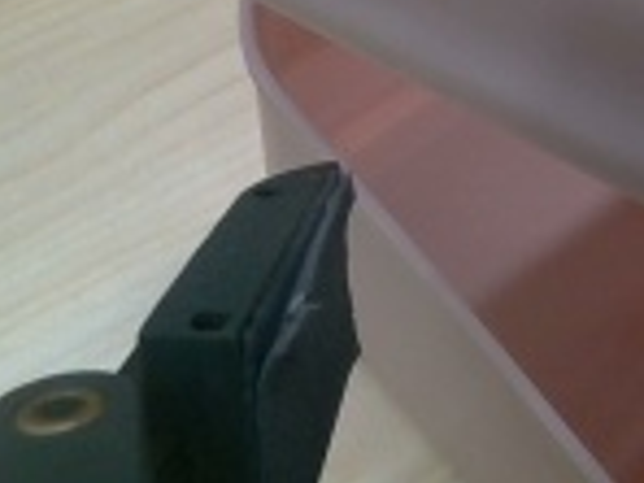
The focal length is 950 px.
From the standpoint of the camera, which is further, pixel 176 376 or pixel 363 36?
pixel 363 36

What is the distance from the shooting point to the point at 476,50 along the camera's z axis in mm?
89

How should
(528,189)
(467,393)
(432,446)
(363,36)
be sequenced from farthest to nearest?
(528,189) > (432,446) > (467,393) > (363,36)

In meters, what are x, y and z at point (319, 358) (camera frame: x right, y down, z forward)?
(0.000, 0.011, 0.092)

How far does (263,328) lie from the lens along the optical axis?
0.080 meters

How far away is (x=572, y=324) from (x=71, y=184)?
5.95 inches

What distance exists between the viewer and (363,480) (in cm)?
26.7

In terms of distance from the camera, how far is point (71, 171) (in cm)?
28.8

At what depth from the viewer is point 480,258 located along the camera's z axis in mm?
282

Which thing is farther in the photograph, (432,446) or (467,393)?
(432,446)

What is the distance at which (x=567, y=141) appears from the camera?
0.084m

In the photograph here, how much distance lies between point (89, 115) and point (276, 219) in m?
0.212

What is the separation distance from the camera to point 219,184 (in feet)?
0.949

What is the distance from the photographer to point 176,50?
30.1 cm

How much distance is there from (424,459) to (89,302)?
103 millimetres

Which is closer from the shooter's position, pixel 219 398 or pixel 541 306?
pixel 219 398

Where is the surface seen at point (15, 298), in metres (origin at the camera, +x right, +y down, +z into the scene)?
(-0.082, 0.015, 0.278)

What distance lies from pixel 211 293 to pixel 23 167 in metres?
0.220

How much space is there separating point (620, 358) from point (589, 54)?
0.704ft

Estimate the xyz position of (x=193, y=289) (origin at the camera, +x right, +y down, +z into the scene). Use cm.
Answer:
(-1.0, 0.4, 8.4)

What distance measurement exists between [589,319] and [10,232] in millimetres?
168

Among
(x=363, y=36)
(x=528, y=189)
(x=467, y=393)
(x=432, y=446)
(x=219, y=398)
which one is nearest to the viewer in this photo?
(x=219, y=398)

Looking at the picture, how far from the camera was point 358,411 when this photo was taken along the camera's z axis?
27.2cm
